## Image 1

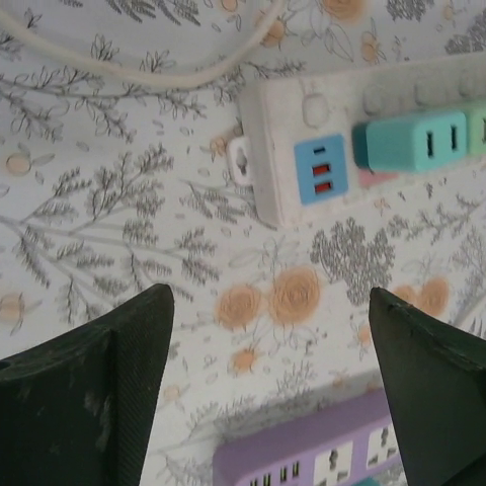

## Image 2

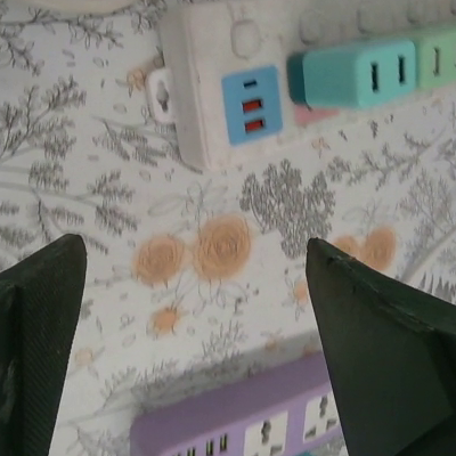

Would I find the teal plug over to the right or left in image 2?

right

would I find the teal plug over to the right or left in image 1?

right

